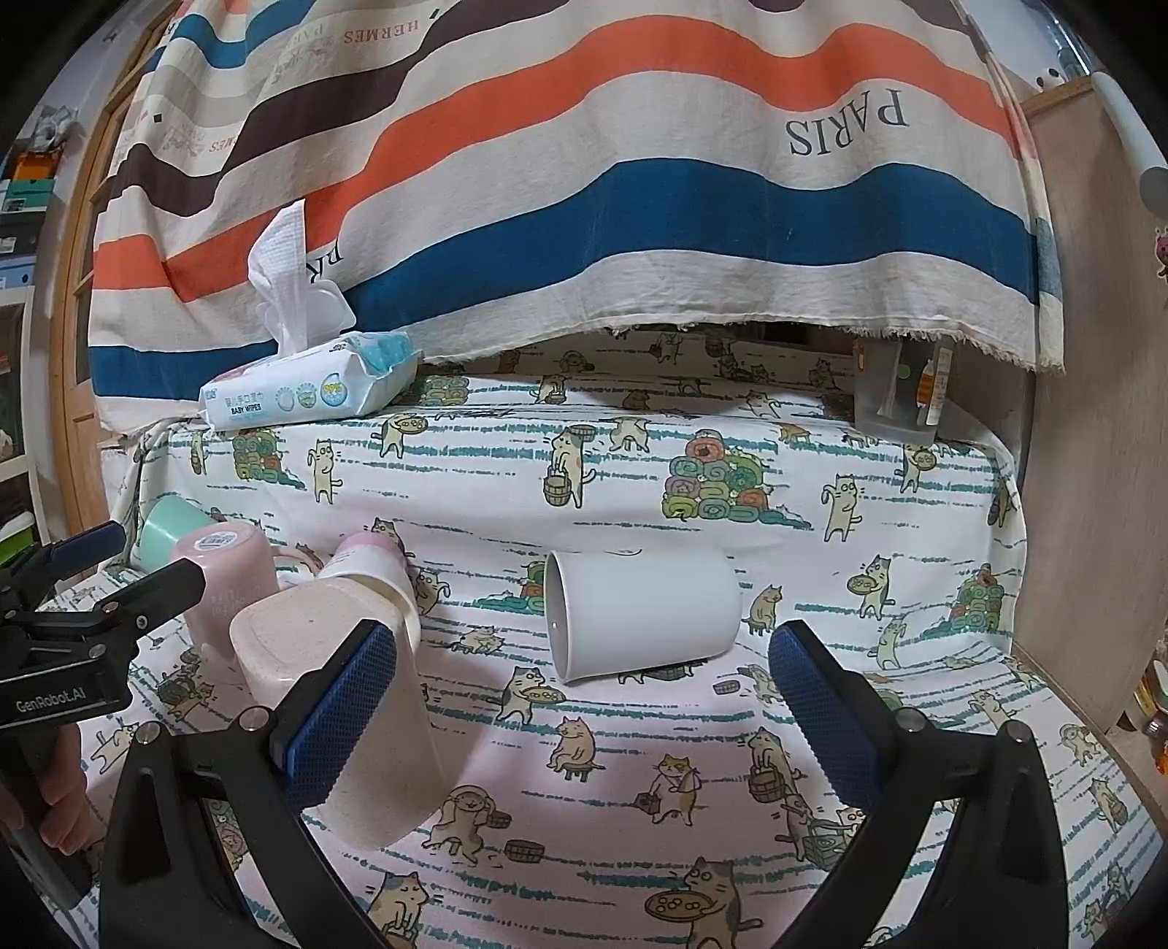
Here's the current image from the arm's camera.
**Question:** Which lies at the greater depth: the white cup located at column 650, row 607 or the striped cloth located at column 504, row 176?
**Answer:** the striped cloth

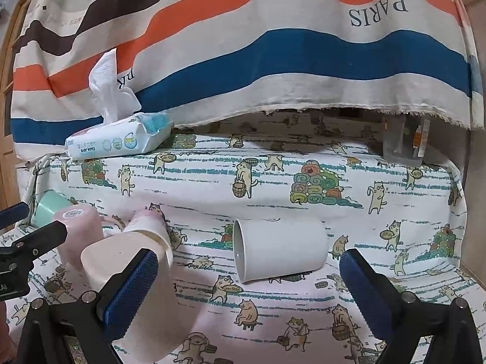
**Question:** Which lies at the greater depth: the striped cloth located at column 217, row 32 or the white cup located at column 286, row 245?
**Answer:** the striped cloth

